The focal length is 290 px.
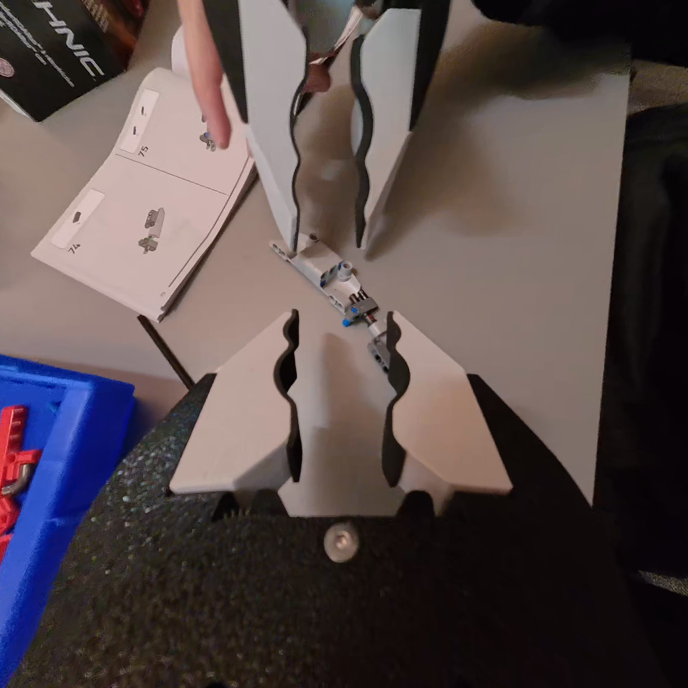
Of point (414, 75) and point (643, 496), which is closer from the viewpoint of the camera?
point (414, 75)

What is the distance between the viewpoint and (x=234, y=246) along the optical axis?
8.36 inches

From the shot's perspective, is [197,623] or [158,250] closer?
[197,623]

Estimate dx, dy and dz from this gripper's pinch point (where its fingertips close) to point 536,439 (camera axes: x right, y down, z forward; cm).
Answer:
(4.9, 3.9, -8.0)

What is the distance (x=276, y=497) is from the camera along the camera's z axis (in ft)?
0.195

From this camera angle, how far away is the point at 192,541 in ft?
0.166

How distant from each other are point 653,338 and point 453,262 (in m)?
0.135

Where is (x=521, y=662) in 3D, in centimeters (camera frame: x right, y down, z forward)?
(2.4, 4.2, 3.8)

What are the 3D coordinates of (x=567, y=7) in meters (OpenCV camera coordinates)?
(0.152, -0.229, 0.197)

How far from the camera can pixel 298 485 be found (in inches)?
6.63

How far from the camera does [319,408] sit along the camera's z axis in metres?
0.179

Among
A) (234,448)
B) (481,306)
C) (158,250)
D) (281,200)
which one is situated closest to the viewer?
(234,448)

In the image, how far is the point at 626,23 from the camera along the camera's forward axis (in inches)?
8.19

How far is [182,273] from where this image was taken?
0.203m

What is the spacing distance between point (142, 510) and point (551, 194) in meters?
0.272

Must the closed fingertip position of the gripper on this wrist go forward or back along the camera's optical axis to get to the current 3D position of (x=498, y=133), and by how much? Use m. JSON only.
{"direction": "forward", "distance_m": 0.065}

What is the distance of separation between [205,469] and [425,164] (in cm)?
24.1

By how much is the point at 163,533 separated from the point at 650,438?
27.0 cm

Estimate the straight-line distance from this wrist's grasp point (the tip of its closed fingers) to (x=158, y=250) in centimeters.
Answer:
15.9

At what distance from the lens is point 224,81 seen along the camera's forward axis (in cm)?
22.8

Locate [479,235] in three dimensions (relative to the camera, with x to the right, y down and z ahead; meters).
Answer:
(0.093, -0.074, 0.199)

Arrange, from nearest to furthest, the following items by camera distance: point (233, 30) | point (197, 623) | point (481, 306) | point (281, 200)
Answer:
point (197, 623), point (233, 30), point (281, 200), point (481, 306)

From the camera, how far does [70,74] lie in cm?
24.7

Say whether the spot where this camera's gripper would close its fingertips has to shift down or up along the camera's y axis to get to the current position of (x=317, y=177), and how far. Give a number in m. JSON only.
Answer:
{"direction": "up", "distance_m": 0.113}

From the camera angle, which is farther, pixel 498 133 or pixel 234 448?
pixel 498 133

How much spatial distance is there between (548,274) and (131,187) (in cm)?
31.5

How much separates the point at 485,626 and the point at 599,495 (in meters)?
0.243
